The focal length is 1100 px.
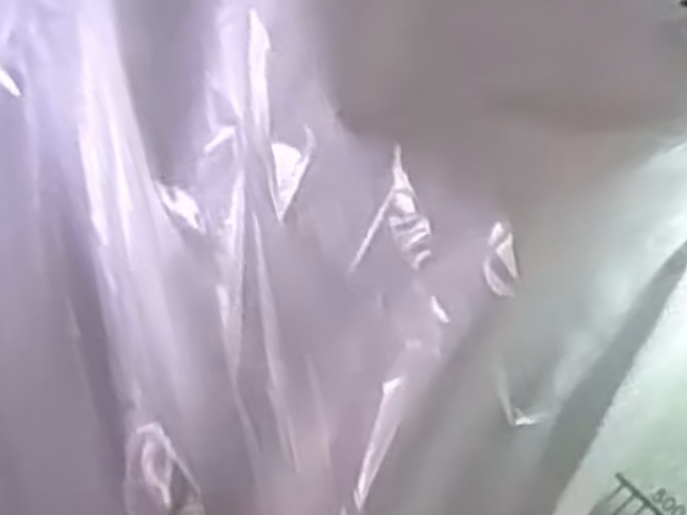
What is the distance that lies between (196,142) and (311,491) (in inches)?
4.99

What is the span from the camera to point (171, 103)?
40.5 cm

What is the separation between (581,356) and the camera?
0.37 meters

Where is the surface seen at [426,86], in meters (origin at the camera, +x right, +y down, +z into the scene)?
(0.030, -0.058, 0.382)

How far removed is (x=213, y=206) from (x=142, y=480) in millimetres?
97

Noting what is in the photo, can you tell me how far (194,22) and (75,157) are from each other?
6.7 centimetres

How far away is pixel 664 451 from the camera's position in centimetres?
36.3

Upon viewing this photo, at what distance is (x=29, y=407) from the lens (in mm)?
404

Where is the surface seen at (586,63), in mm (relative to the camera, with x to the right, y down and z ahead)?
(91, -72, 408)

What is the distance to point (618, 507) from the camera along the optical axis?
0.36 meters

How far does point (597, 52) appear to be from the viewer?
41.2 cm

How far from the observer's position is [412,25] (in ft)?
1.28

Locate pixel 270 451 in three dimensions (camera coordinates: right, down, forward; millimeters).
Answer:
(-24, 68, 382)

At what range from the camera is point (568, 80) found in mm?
400

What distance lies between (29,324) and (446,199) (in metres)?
0.16

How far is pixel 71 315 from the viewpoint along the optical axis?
40.8cm

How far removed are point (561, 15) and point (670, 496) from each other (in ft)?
0.60
